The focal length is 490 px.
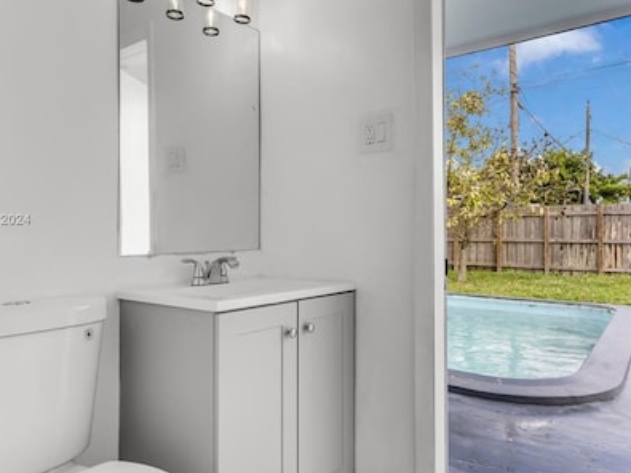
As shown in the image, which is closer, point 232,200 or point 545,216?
point 232,200

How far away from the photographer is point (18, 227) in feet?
4.25

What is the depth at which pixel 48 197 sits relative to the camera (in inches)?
53.1

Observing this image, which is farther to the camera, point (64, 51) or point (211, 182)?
point (211, 182)

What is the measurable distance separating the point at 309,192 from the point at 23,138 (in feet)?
2.88

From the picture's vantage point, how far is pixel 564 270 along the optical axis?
534 cm

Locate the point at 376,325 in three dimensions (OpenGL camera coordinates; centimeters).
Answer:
(20, -29, -161)

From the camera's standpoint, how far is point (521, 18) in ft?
10.2

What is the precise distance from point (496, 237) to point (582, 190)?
1.02 metres

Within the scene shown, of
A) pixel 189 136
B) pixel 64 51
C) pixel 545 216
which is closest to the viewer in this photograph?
pixel 64 51

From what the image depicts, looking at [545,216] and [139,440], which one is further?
[545,216]

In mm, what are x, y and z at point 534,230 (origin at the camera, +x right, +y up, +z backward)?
(2460, 67, -5397)

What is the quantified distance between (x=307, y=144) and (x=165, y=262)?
637 mm

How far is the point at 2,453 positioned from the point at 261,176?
1.16 m

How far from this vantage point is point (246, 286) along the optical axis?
168 centimetres

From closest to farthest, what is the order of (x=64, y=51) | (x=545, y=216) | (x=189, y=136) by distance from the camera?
(x=64, y=51), (x=189, y=136), (x=545, y=216)

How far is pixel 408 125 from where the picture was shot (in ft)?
4.93

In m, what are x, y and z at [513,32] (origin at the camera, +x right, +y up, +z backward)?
(1.39, 1.42, -3.33)

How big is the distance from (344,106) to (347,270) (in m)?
0.56

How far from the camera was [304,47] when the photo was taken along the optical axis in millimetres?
1772

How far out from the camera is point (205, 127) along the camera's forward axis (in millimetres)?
1733

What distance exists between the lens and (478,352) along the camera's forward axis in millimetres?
4287

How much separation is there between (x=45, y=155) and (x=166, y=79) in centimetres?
46
